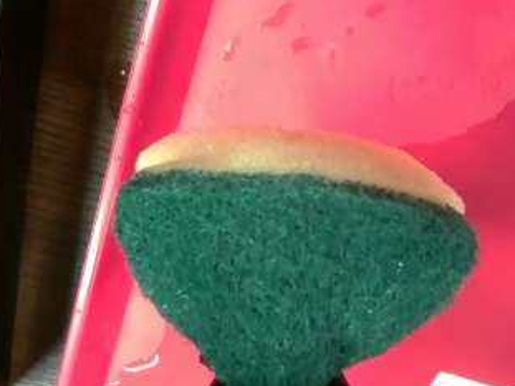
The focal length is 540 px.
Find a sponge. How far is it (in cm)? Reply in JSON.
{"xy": [298, 262], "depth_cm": 7.1}
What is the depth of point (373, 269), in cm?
7.4
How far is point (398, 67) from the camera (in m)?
0.15
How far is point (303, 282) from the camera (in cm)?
7.2
